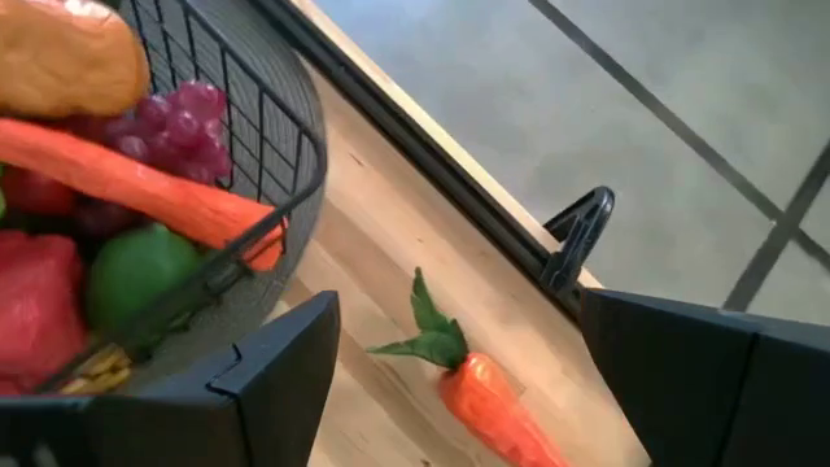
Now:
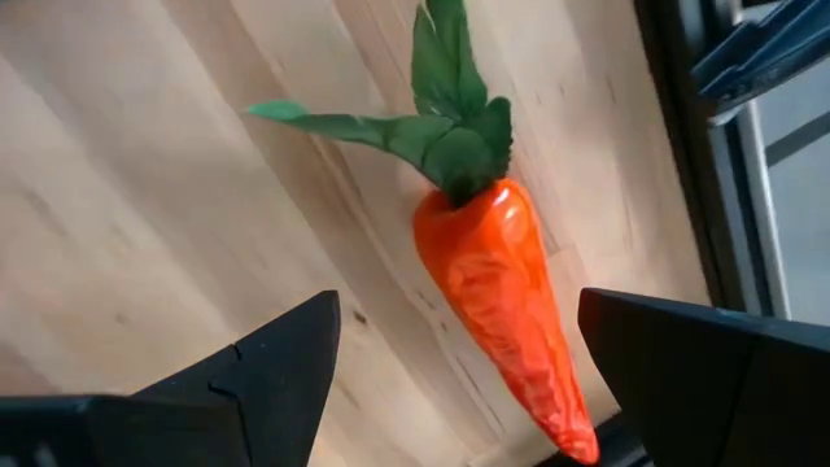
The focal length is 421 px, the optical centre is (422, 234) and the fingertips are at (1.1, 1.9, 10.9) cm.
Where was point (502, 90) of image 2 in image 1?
[460, 314]
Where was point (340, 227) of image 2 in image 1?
[401, 407]
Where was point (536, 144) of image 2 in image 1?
[487, 334]
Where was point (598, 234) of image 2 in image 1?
[544, 372]
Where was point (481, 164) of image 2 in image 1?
[455, 348]
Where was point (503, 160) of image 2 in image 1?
[464, 343]
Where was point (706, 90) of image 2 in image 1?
[551, 284]
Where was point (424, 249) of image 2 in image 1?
[447, 400]
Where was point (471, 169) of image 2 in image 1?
[452, 352]
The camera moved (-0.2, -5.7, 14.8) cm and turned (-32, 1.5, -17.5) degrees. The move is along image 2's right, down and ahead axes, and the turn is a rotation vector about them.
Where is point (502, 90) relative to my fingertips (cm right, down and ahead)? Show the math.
In image 1: (460, 314)
Lens distortion: small
Without the rotation = (460, 314) rotated by (32, -1.5, 17.5) degrees = (461, 81)
Disparity in x = 461 - 502 = -41 px
Pixels from centre = 461 - 422 = 39 px
Depth = (focal length * move right - pixels from centre * move ahead) / disparity = (421 * (-0.2) - 39 * 14.8) / (-41) = (-84.2 - 577.2) / (-41) = -661.4 / (-41) = 16.1 cm
Right of the camera = (x - centre x) * depth / focal length = (502 - 422) * 16.1 / 421 = 3.1 cm
Down from the camera = (y - centre y) * depth / focal length = (90 - 234) * 16.1 / 421 = -5.5 cm
Offset = (right, down, depth) - fingertips = (3.1, -5.5, 16.1) - (1.1, 1.9, 10.9) = (2.0, -7.4, 5.2) cm
Between the fingers? no
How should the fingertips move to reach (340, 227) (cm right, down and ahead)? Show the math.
In image 1: (401, 407)
Lens distortion: small
Without the rotation = (401, 407) rotated by (32, -1.5, 17.5) degrees = (378, 151)
Disparity in y = 151 - 227 = -76 px
Pixels from centre = 151 - 234 = -83 px
Depth = (focal length * move down - pixels from centre * move ahead) / disparity = (421 * (-5.7) - (-83) * 14.8) / (-76) = (-2399.7 - (-1228.4)) / (-76) = -1171.3 / (-76) = 15.4 cm
Right of the camera = (x - centre x) * depth / focal length = (340 - 422) * 15.4 / 421 = -3.0 cm
Down from the camera = (y - centre y) * depth / focal length = (227 - 234) * 15.4 / 421 = -0.3 cm
Offset = (right, down, depth) - fingertips = (-3.0, -0.3, 15.4) - (1.1, 1.9, 10.9) = (-4.1, -2.2, 4.5) cm
Between the fingers? no
